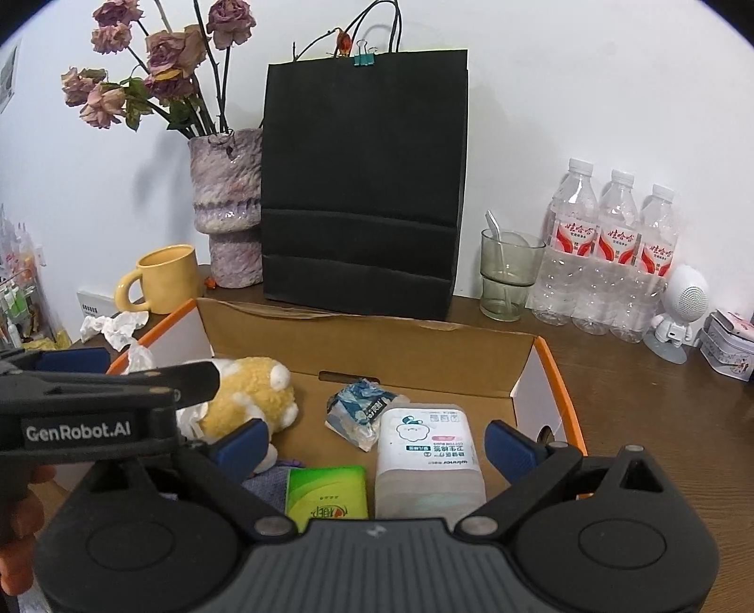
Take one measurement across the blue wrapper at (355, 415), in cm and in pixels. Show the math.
True size ≈ 5.4 cm
Opposite edges: (340, 436), (379, 385)
Apparent size = √((379 − 340)² + (436 − 385)²) = 64 px
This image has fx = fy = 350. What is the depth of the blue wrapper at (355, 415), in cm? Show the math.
Depth = focal length × true size / apparent size = 350 × 5.4 / 64 = 29.5 cm
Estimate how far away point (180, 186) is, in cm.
58.5
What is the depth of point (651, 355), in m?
0.394
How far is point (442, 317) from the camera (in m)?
0.428
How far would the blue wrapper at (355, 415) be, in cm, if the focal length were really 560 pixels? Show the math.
Depth = focal length × true size / apparent size = 560 × 5.4 / 64 = 47.2 cm
